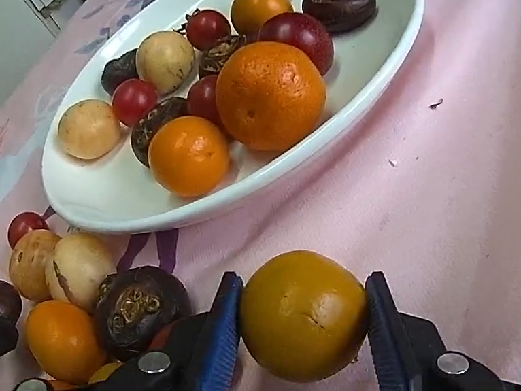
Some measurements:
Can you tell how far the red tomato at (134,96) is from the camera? 23.7 cm.
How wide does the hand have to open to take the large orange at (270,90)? 4.6 cm.
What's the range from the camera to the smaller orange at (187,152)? 17.3 cm.
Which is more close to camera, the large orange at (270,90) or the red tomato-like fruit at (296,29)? The large orange.
